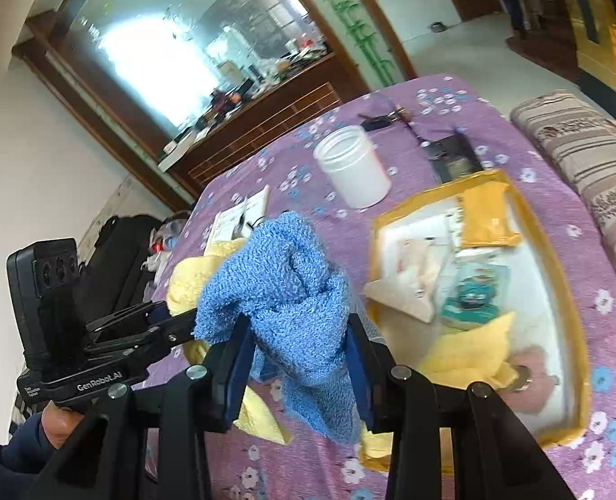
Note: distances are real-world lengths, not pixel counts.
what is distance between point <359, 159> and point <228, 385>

34.8 cm

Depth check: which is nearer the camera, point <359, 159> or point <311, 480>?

Point <311, 480>

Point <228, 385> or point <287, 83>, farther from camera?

Point <287, 83>

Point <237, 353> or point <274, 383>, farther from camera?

Point <274, 383>

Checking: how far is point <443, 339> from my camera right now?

18.5 cm

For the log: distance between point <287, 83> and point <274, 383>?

122.0 cm

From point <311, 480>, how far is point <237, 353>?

23.4 cm

